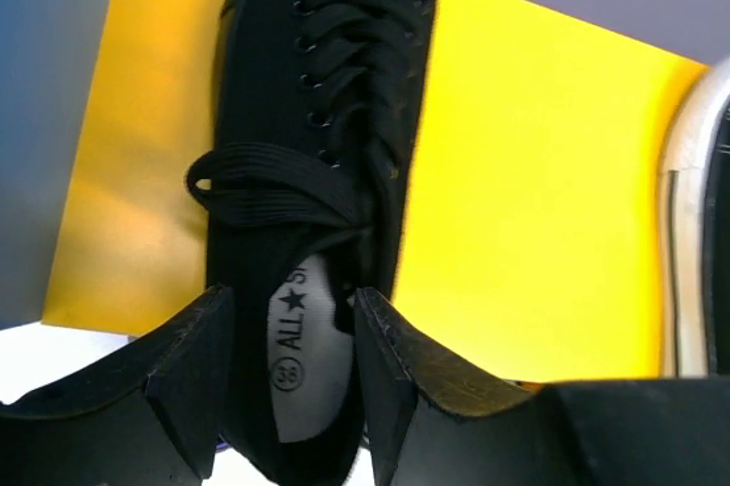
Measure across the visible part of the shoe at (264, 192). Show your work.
Real span: about 7.1 cm
Endpoints: (188, 181), (403, 213)
Span in pixels = sqrt((403 - 188)^2 + (213 - 181)^2) = 217 px
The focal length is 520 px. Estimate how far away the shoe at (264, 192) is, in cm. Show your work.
Distance = focal length * real span / span in pixels = 520 * 7.1 / 217 = 17.0 cm
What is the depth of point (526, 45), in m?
0.276
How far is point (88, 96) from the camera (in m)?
0.205
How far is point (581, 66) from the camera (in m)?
0.284
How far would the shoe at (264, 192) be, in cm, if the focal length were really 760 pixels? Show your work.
Distance = focal length * real span / span in pixels = 760 * 7.1 / 217 = 24.9 cm
